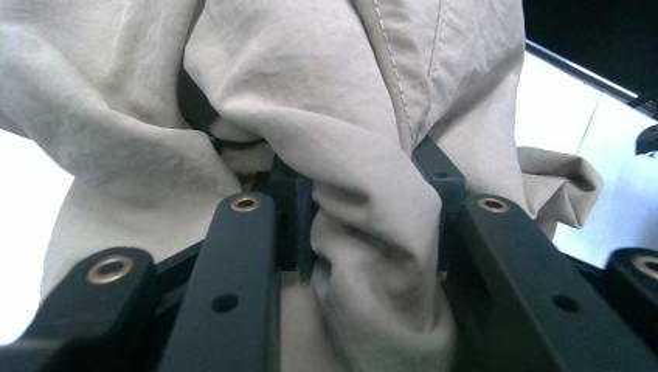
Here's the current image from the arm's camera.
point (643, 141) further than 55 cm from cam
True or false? false
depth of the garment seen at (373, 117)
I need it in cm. 9.0 cm
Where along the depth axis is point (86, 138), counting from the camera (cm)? 10.2 cm
